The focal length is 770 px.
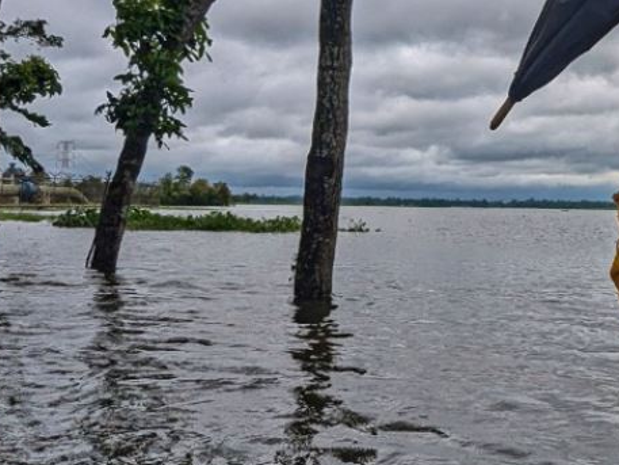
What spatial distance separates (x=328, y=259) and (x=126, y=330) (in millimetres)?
3101

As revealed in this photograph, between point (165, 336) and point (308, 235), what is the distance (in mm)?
2953

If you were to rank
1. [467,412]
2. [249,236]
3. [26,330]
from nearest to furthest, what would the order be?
1. [467,412]
2. [26,330]
3. [249,236]

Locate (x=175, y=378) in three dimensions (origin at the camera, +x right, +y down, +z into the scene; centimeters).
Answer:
(-103, 122, 689)

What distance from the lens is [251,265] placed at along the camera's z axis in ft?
67.8

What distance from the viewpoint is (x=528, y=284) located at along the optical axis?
17.3 m

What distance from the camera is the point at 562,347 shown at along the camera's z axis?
8743mm

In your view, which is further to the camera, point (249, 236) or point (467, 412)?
point (249, 236)

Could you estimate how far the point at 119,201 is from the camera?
15084mm

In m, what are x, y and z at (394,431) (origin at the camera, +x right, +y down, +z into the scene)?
(0.62, 1.37, 5.30)

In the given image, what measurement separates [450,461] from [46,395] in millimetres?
3172

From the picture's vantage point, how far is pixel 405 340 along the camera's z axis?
9.11 metres

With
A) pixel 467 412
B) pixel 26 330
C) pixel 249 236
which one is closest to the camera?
pixel 467 412

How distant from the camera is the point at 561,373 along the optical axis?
728 centimetres

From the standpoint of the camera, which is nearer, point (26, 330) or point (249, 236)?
point (26, 330)

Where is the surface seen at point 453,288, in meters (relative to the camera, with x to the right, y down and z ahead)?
(3.13, 1.20, 16.21)

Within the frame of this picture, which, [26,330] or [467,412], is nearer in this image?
[467,412]

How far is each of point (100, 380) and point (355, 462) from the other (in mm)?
2899

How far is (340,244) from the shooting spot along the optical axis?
3466 centimetres

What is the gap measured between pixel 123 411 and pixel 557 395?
3.41 m

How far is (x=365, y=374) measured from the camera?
23.5ft

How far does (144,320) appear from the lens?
33.9 ft

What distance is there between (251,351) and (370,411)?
2.54 meters
